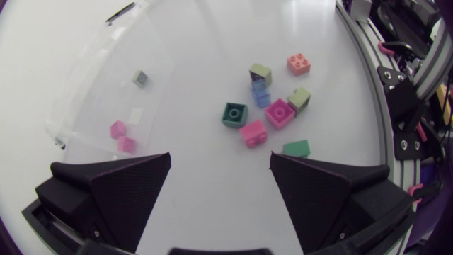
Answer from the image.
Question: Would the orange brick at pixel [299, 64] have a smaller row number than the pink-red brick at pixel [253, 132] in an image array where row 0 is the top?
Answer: yes

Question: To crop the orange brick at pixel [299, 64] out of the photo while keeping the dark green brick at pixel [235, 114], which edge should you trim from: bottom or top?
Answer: top

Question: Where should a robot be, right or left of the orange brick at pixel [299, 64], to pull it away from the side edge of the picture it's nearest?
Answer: left

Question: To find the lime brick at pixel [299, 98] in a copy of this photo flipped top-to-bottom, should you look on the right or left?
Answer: right

